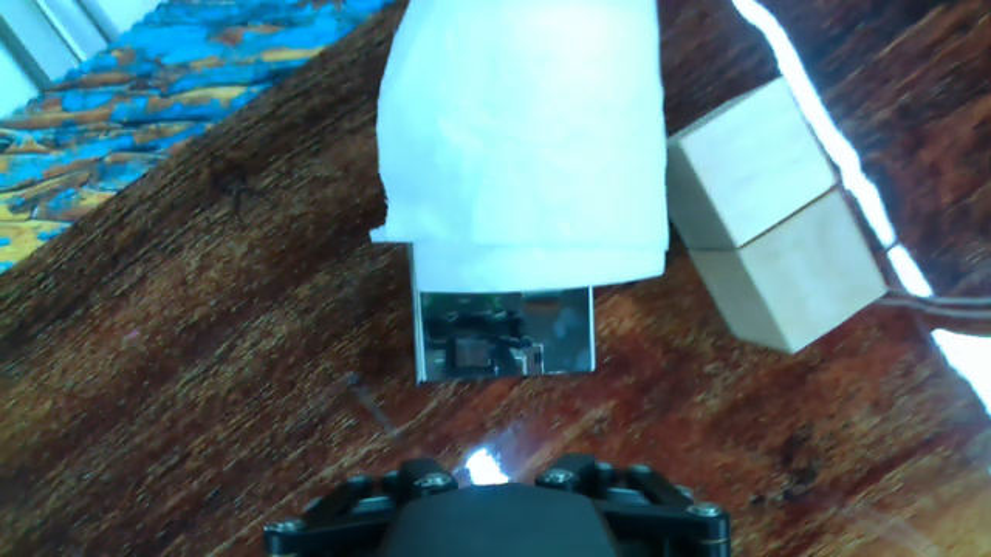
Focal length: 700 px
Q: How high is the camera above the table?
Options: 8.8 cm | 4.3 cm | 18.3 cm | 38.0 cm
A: 38.0 cm
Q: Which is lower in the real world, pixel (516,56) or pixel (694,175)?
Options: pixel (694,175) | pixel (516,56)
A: pixel (694,175)
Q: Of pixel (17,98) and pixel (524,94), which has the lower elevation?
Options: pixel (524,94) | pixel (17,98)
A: pixel (17,98)
